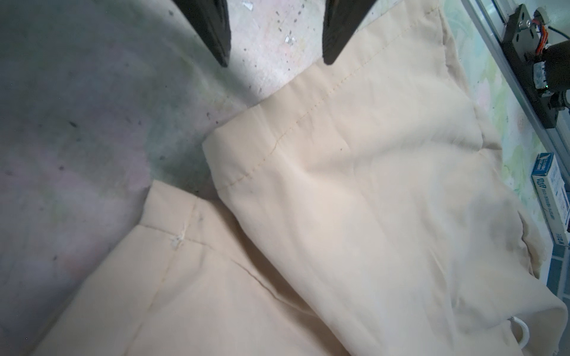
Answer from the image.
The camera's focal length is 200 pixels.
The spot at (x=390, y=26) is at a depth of 172 mm.
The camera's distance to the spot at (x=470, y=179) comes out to 226 mm.
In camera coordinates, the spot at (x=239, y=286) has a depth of 107 mm.
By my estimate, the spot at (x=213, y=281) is 101 mm from the camera.
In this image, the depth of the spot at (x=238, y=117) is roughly 114 mm.
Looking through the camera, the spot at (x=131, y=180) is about 100 mm away.
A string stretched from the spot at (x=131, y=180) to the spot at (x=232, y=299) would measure 77 mm.
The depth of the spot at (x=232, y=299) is 104 mm.
